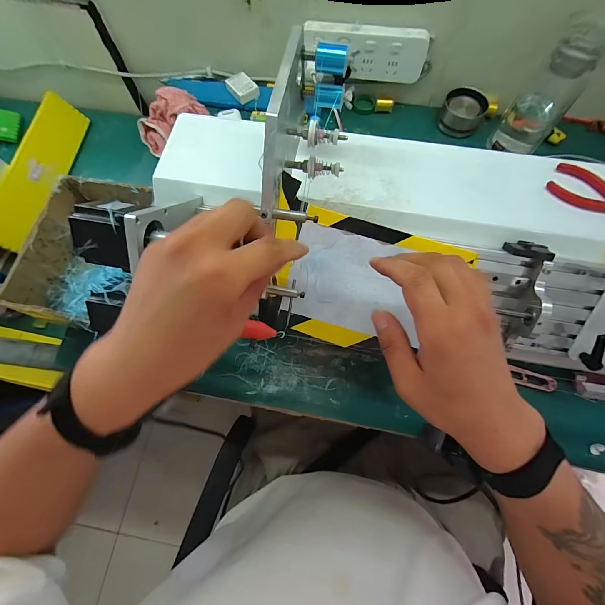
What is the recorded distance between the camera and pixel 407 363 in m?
0.250

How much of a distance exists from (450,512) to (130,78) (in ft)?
3.417

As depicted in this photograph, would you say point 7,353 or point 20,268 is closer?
point 20,268

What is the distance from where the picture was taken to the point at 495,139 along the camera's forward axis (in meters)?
0.548

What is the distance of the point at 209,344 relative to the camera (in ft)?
0.744

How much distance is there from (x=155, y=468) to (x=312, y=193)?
1.139m

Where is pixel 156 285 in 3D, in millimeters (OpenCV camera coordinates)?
(-97, -11, 208)

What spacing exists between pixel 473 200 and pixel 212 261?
0.356m

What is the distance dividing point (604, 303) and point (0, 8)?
1.111m

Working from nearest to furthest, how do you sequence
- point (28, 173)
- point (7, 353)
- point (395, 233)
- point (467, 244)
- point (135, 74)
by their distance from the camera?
point (395, 233) < point (467, 244) < point (7, 353) < point (28, 173) < point (135, 74)

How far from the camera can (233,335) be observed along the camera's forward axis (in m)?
0.240

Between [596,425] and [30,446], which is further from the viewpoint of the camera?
[596,425]

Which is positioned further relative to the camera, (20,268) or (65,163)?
(65,163)

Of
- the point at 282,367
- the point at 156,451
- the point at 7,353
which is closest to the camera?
the point at 282,367

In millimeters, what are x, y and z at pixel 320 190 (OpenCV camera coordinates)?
(21, -136, 382)

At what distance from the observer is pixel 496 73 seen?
579 millimetres

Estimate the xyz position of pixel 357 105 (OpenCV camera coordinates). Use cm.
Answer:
(10.5, -37.9, 60.3)

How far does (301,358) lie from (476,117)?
1.714ft

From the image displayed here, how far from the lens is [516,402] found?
0.815 ft

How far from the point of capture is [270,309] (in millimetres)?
364

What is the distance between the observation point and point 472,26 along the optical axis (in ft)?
1.669

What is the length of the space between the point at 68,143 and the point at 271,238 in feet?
2.337

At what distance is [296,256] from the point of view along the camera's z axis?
0.252 m
